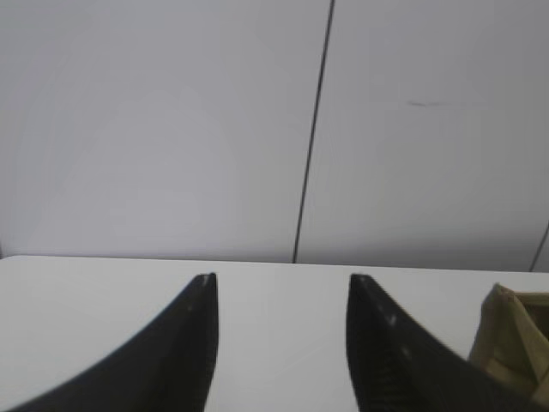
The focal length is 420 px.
Quick one: depth of the spot at <366, 40>? [inches]
Maybe 19.8 inches.
depth from camera for the spot at <521, 186>
[inches]
Close to 24.4 inches.
Distance of the spot at <157, 328> from the lens? [inches]
3.4 inches, roughly.
Distance from camera to the spot at <444, 52>: does it exceed 8 inches?
yes
How far off is the spot at <68, 15> from whoever took this picture? [inches]
It's about 17.9 inches away.
Give me the depth of the spot at <377, 241>. [inches]
Roughly 25.1 inches from the viewpoint.
